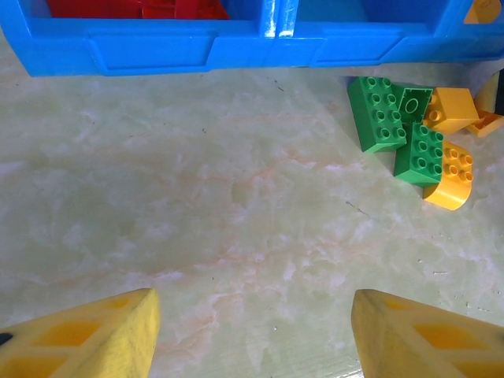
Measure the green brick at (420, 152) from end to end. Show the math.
Actual span ~ 5.0 cm
Endpoints: (414, 184), (426, 127)
Apparent span = sqrt((426 - 414)**2 + (184 - 127)**2) = 58 px
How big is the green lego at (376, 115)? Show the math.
Actual span ~ 6.5 cm
Endpoints: (368, 77), (385, 151)
Apparent span = sqrt((385 - 368)**2 + (151 - 77)**2) = 76 px
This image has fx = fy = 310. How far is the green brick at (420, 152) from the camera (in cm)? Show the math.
Depth = focal length * actual span / apparent span = 310 * 5.0 / 58 = 26.7 cm
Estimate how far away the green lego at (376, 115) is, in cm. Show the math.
Depth = focal length * actual span / apparent span = 310 * 6.5 / 76 = 26.5 cm
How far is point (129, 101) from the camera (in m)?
0.23
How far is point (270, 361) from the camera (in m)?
0.20
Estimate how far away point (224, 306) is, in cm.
20.3
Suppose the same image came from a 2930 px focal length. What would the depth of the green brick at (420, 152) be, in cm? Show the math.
Depth = focal length * actual span / apparent span = 2930 * 5.0 / 58 = 252.6 cm
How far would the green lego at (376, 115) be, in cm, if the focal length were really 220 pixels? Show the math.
Depth = focal length * actual span / apparent span = 220 * 6.5 / 76 = 18.8 cm
